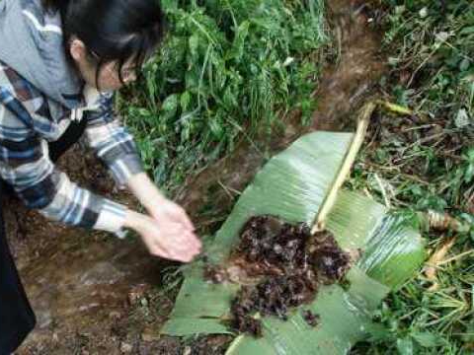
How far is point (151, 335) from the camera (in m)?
2.146
